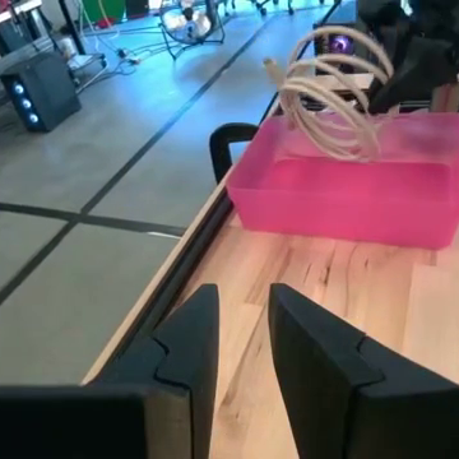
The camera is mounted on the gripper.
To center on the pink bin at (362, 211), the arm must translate right.
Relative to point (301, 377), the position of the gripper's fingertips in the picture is higher.
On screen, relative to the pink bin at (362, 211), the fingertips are lower.
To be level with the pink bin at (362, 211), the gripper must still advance 31.8 cm.
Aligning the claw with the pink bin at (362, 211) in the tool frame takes 15.1 cm right and 7.0 cm down.
